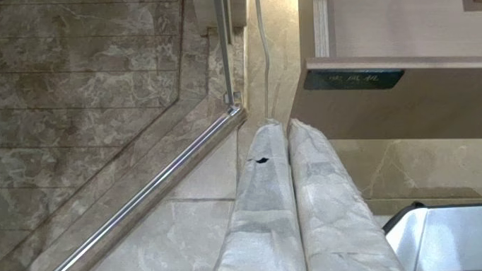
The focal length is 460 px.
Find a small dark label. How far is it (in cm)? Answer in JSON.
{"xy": [353, 79], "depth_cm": 45.5}
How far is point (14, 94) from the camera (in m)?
0.855
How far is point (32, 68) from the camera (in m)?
0.870
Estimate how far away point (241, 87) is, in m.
0.859
